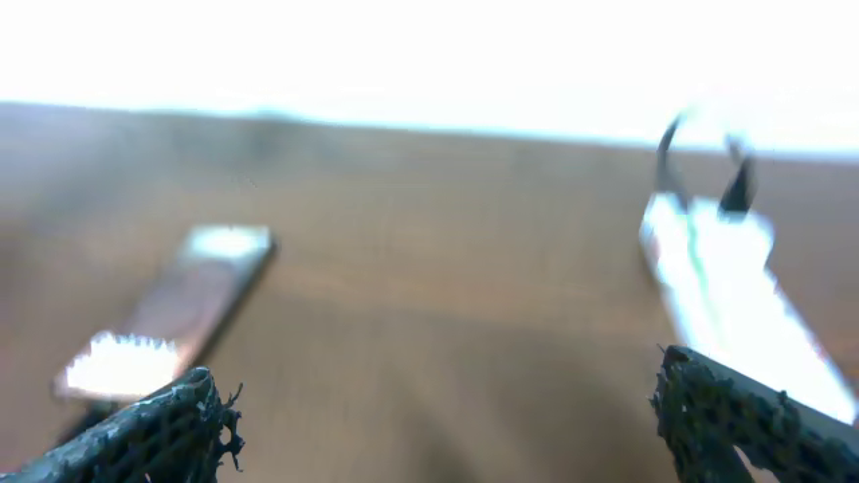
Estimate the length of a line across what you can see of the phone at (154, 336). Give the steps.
Physical size: about 16.3 cm
Edge pixels: (94, 402), (257, 227)
Size in the image = sqrt((257 - 94)^2 + (402 - 227)^2) = 239 px
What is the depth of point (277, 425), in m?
0.24
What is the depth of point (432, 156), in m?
0.49
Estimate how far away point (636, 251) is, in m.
0.35
